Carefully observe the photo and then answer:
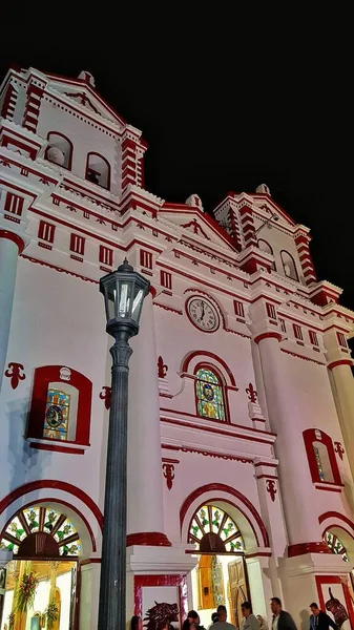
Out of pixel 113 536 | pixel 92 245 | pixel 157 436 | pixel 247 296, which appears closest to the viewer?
pixel 113 536

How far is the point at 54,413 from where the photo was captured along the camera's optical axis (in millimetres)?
10008

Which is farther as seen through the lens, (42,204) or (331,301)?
(331,301)

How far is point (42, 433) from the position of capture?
9484 millimetres

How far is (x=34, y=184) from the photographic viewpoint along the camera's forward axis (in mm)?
11227

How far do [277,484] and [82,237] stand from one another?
8011 mm

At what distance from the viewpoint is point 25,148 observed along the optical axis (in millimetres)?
12258

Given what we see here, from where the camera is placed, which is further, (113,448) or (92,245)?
(92,245)

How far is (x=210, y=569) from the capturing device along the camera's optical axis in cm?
1266

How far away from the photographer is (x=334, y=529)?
1355cm

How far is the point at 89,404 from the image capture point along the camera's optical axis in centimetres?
1042

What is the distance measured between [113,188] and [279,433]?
8448 mm

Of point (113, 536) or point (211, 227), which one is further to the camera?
point (211, 227)

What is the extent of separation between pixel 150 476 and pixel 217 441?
285 centimetres

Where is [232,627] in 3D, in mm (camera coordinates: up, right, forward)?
(-3861, 688, 6148)

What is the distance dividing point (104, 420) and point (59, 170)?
22.2 feet

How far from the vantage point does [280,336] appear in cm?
1523

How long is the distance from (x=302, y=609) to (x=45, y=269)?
9.52 m

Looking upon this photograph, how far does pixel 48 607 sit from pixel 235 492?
518 cm

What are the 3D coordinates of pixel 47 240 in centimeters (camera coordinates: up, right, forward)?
(176, -306, 1180)

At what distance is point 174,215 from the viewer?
16172mm

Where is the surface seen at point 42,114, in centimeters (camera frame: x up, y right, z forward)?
(572, -385, 1423)

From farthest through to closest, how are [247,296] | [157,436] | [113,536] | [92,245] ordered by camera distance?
[247,296], [92,245], [157,436], [113,536]
